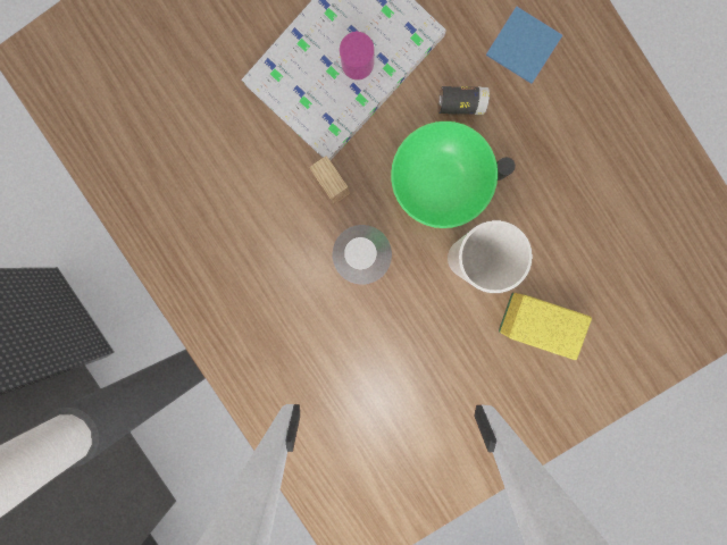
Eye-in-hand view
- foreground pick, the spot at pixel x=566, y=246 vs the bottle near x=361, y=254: bottle near x=361, y=254
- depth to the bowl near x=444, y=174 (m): 0.452
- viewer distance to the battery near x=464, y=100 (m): 0.421
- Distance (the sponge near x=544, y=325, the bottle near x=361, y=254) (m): 0.285
